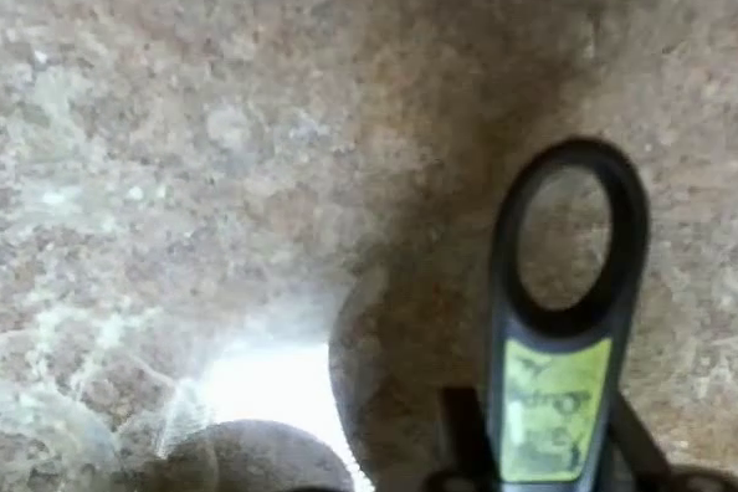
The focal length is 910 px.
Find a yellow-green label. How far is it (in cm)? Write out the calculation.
Pixel: (554, 384)
Endpoints: (505, 407), (597, 413)
Size in the image = √((597 − 505)² + (413 − 407)²) = 92 px
Real size ≈ 1.5 cm
Depth = focal length × real size / size in the image = 910 × 1.5 / 92 = 14.8 cm
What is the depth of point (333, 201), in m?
0.213
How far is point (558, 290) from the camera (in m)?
0.225
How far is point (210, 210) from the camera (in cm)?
21.4
